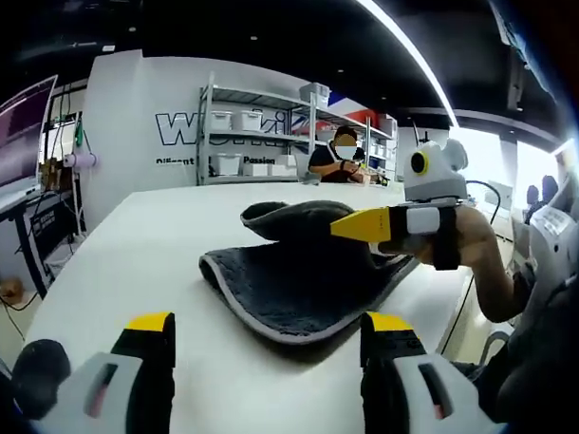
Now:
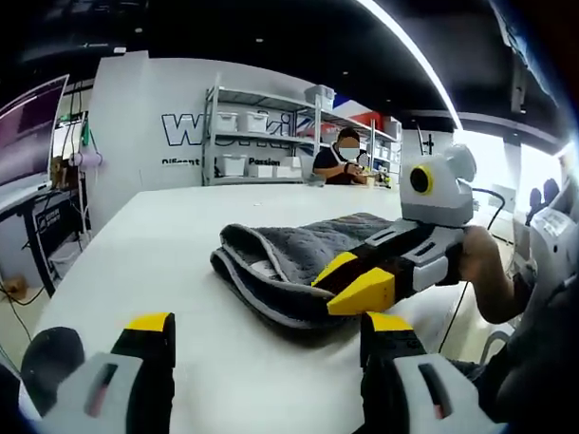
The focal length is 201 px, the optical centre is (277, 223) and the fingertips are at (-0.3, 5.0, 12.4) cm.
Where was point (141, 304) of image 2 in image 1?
[132, 309]
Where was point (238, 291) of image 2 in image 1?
[227, 301]
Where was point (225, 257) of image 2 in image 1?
[213, 263]
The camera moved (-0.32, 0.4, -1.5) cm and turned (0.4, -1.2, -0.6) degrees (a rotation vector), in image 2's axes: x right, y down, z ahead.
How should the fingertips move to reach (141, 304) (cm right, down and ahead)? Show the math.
In image 1: (132, 309)
Lens distortion: too large to triangulate
Depth ≈ 17.0 cm
Right of the camera ≈ -14.8 cm
Down from the camera ≈ 8.9 cm
Offset = (right, down, depth) − fingertips = (-14.8, 8.9, 17.0) − (-0.3, 5.0, 12.4) = (-14.5, 3.9, 4.6) cm
Between the fingers? no
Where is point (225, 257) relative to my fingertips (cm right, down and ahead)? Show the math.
In image 1: (213, 263)
Lens distortion: small
With the camera's turn undone = (213, 263) rotated by (-0.4, 1.2, 0.6) degrees = (217, 264)
Parallax in x = 217 − 225 = -8 px, too small to triangulate
Depth ≈ 21.3 cm
Right of the camera ≈ -5.7 cm
Down from the camera ≈ 3.8 cm
Offset = (right, down, depth) − fingertips = (-5.7, 3.8, 21.3) − (-0.3, 5.0, 12.4) = (-5.4, -1.2, 8.9) cm
Between the fingers? no
